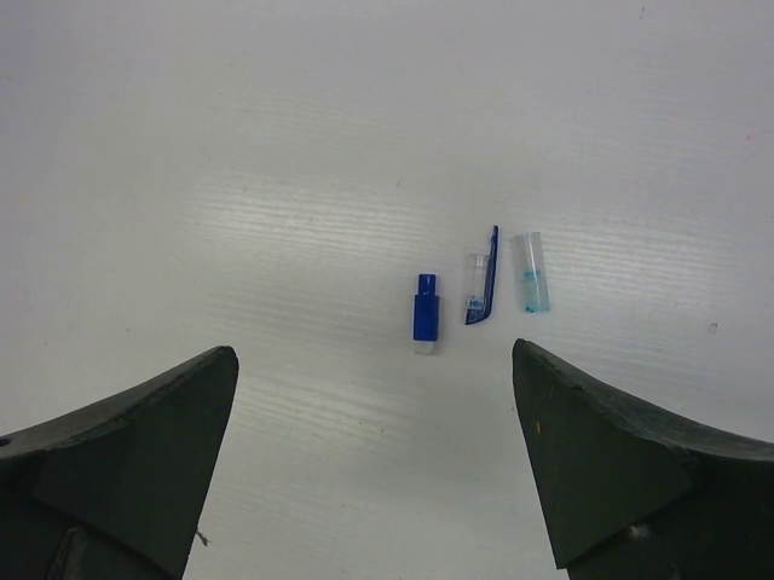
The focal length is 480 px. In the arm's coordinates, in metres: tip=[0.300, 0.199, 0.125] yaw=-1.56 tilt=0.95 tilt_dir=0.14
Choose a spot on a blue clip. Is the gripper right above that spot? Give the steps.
Blue clip: at (481, 290)
Going straight down, the gripper lands at: (415, 341)
Error right in the image ≈ 0.034 m
Error up in the image ≈ 0.026 m
Image right, in the arm's axes = (cos(yaw), sin(yaw)) = (cos(-1.56), sin(-1.56)) = (0.011, -1.000)
Image up, in the arm's axes = (-sin(yaw), cos(yaw)) = (1.000, 0.011)
Move = error right × image right + error up × image up = 0.034 × (0.011, -1.000) + 0.026 × (1.000, 0.011) = (0.026, -0.034) m
Goal = tip + move = (0.300, 0.199) + (0.026, -0.034) = (0.326, 0.165) m
Distance to move = √(0.026² + (-0.034)²) = 0.043 m
Lined up (within 0.02 m)? 0.043 ≥ 0.02, so no
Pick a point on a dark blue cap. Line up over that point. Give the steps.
Dark blue cap: at (425, 314)
Going straight down, the gripper lands at: (415, 341)
Error right in the image ≈ 0.006 m
Error up in the image ≈ 0.014 m
Image right, in the arm's axes = (cos(yaw), sin(yaw)) = (cos(-1.56), sin(-1.56)) = (0.011, -1.000)
Image up, in the arm's axes = (-sin(yaw), cos(yaw)) = (1.000, 0.011)
Move = error right × image right + error up × image up = 0.006 × (0.011, -1.000) + 0.014 × (1.000, 0.011) = (0.014, -0.006) m
Goal = tip + move = (0.300, 0.199) + (0.014, -0.006) = (0.314, 0.193) m
Distance to move = √(0.014² + (-0.006)²) = 0.015 m
Lined up before the move (within 0.02 m)? 0.015 < 0.02, so yes
